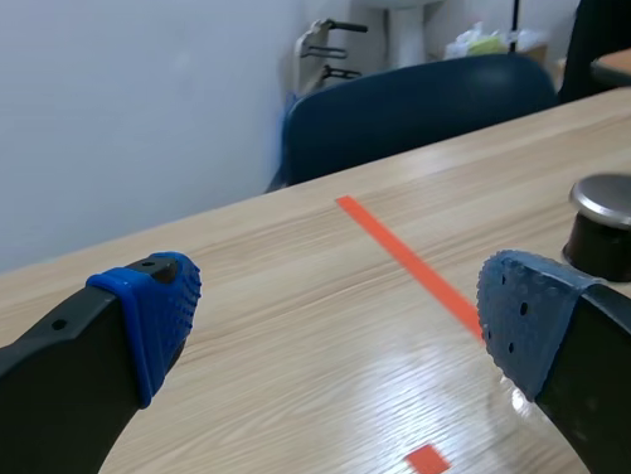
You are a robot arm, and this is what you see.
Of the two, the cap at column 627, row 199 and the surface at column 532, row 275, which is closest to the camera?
The surface at column 532, row 275, I think.
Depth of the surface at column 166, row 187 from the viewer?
1.220 meters or so.
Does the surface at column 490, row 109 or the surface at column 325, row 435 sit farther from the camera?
The surface at column 490, row 109 is the farther one.
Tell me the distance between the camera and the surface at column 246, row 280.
The depth is 0.468 meters.
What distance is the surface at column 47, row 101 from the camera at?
0.894 meters, roughly.
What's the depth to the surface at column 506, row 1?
I'd estimate 2.362 meters.
